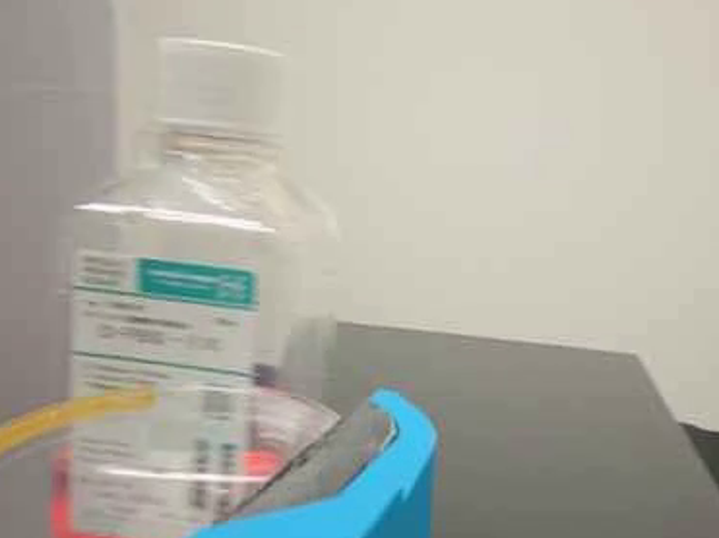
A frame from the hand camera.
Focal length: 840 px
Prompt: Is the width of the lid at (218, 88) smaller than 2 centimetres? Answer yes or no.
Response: No.

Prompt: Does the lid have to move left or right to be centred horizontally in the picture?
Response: Right.

